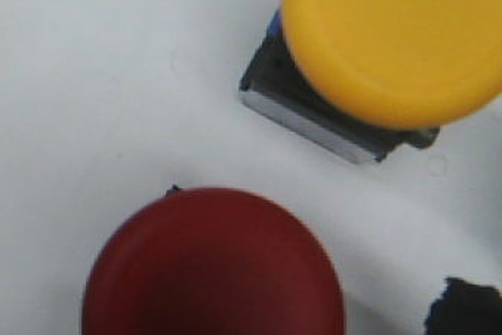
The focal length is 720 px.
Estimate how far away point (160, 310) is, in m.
0.104
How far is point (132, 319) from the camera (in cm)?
10.4
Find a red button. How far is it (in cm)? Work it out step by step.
Pixel: (213, 317)
Opposite edges: (83, 322), (344, 322)
Apparent size = 344 − 83 = 261 px
Physical size ≈ 3.8 cm
Distance = focal length × physical size ÷ apparent size = 720 × 3.8 ÷ 261 = 10.5 cm
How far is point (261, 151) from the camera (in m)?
0.182
